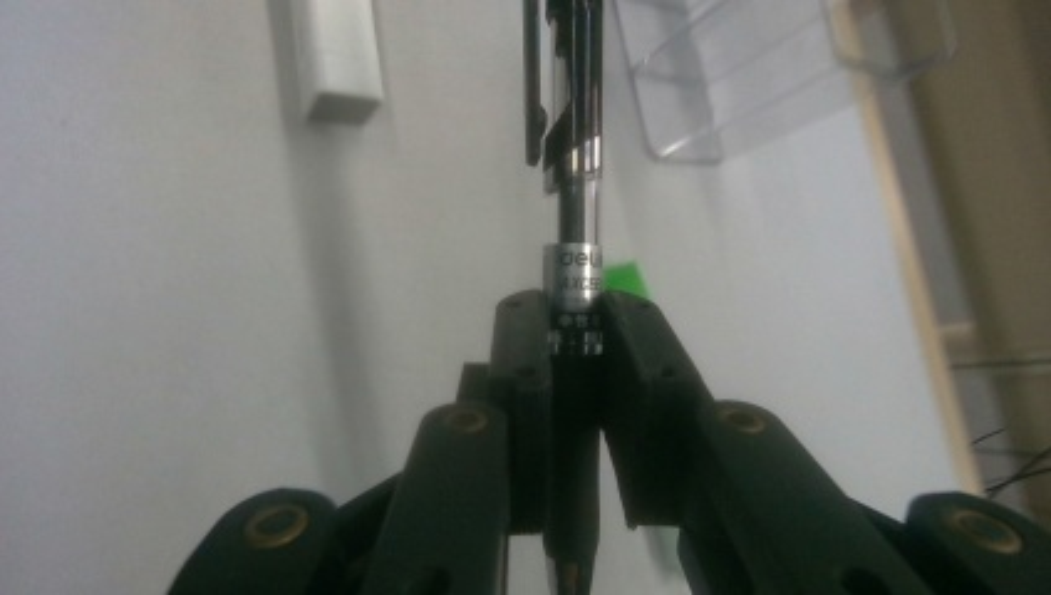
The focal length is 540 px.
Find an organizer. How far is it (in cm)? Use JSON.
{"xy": [749, 68], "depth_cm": 20.1}
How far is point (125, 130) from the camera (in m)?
0.135
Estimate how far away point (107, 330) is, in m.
0.126
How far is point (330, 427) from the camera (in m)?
0.150
